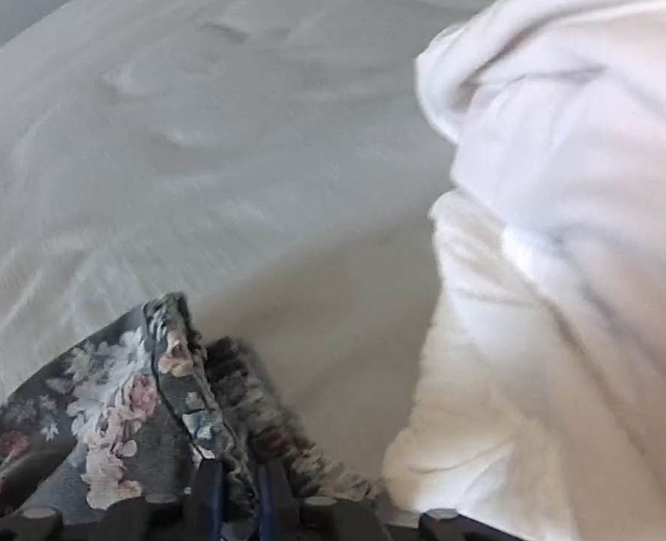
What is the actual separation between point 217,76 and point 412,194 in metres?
0.217

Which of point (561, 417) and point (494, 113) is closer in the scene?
point (561, 417)

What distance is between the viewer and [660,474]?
10.2 cm

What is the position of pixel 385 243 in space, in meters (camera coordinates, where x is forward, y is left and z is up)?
(0.246, -0.023, 0.012)

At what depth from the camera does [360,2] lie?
16.83 inches

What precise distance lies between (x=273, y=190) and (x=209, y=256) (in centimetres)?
5.0

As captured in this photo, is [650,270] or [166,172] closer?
[650,270]

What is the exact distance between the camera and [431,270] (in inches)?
9.03

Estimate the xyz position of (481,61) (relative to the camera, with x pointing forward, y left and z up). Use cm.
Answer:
(21.8, -6.4, 8.8)

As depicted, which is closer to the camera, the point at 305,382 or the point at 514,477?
the point at 514,477

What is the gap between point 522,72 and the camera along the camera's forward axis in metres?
0.192

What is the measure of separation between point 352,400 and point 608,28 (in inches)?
5.92

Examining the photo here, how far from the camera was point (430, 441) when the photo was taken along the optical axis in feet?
0.569

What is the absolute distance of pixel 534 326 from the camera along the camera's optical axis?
0.154 meters

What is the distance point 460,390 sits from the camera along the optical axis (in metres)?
0.175

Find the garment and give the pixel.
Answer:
[134,436]

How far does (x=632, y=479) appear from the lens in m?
0.107

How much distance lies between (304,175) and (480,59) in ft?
0.376
